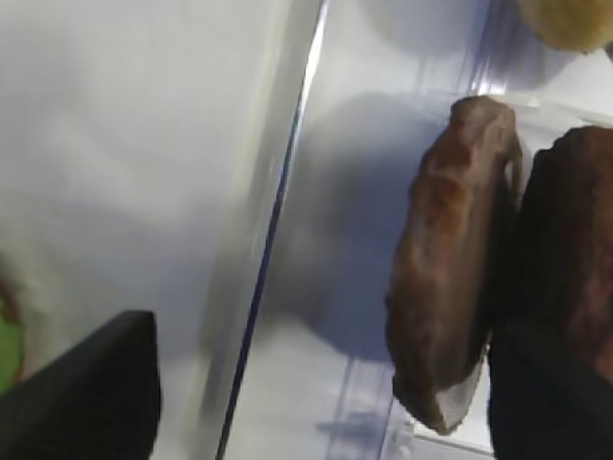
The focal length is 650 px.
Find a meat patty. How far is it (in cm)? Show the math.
Location: (460, 195)
Edges: (417, 417), (482, 97)
Apparent size = sqrt((482 - 417)**2 + (417 - 97)**2) = 327 px
Physical size ~ 8.2 cm
Depth = focal length * physical size / apparent size = 650 * 8.2 / 327 = 16.3 cm
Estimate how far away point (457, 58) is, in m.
0.225
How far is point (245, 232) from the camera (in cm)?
23.7
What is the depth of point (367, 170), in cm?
23.3
